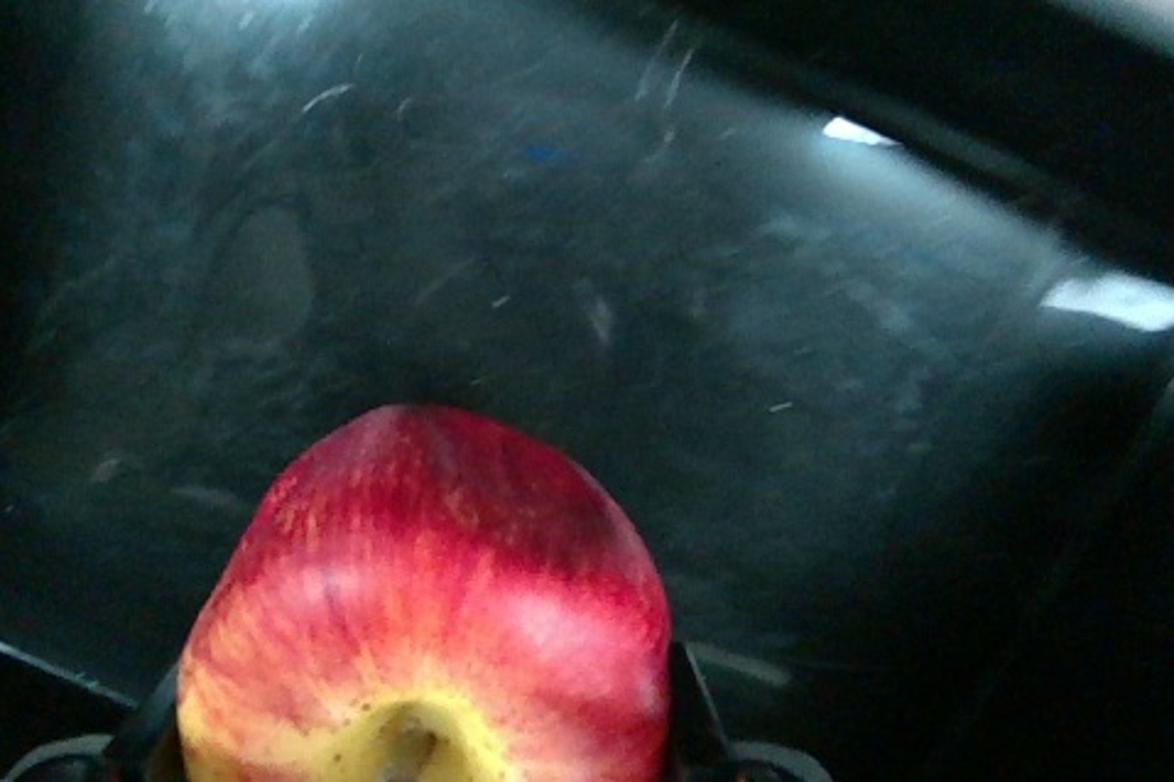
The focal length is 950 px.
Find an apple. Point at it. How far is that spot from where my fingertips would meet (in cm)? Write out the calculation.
Where the fingertips would meet: at (435, 715), depth ~ 16.4 cm
Apple: at (427, 668), depth ~ 11.3 cm
Forward = object depth - fingertip depth = 11.3 - 16.4 = -5.1 cm
Right of the fingertips ~ 0.2 cm
Down from the fingertips ~ -2.5 cm
Total distance = sqrt(forward**2 + right**2 + down**2) = sqrt((-5.1)**2 + 0.2**2 + (-2.5)**2) = 5.7 cm
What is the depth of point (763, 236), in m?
0.215
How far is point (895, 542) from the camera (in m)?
0.230
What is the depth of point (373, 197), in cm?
22.0
